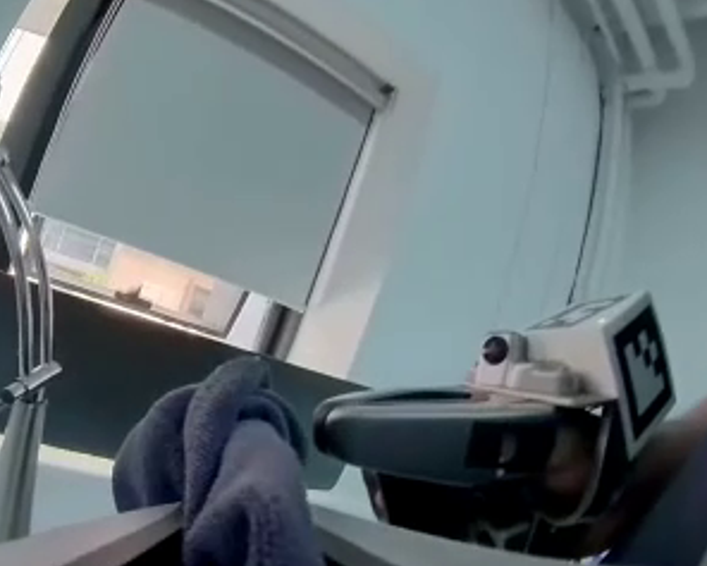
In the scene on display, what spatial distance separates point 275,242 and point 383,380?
1.398ft

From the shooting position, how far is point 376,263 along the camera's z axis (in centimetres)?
85.1

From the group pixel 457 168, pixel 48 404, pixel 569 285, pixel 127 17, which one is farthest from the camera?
pixel 569 285

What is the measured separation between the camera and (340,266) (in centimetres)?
94.7

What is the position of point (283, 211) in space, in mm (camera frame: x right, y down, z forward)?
(-169, -181, 885)

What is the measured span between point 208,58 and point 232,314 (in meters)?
0.78

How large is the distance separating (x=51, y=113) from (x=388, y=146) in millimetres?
816

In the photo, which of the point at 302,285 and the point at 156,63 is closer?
the point at 156,63

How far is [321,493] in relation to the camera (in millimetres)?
697

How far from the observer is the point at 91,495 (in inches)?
13.82

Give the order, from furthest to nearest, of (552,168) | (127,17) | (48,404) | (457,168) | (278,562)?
(552,168) → (457,168) → (127,17) → (48,404) → (278,562)

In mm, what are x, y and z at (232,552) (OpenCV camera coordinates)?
(-25, 66, 69)

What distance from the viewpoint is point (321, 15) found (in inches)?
31.60

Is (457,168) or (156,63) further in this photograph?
(457,168)

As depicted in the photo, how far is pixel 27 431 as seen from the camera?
14.8 cm

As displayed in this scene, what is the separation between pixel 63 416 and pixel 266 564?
515mm

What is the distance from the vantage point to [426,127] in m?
0.90

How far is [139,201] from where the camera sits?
66.8 centimetres

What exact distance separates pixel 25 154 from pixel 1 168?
1.988 feet

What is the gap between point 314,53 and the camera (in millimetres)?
862

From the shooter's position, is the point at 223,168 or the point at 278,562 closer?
the point at 278,562

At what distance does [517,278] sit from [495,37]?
2.524 ft

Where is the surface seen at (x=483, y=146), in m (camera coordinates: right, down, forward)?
(0.382, -0.388, 1.052)
